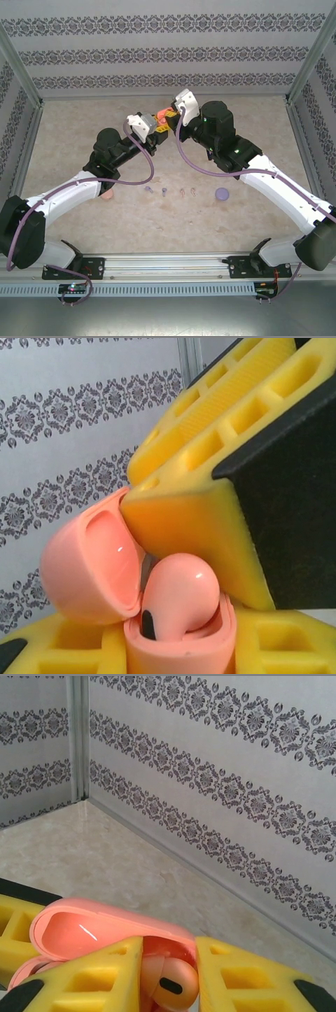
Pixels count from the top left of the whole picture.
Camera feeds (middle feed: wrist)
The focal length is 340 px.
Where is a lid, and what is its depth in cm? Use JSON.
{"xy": [87, 565], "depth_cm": 6.4}
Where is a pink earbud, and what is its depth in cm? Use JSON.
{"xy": [177, 590], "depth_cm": 6.6}
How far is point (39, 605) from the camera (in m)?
0.552
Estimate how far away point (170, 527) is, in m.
0.073
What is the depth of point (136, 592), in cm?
7.3
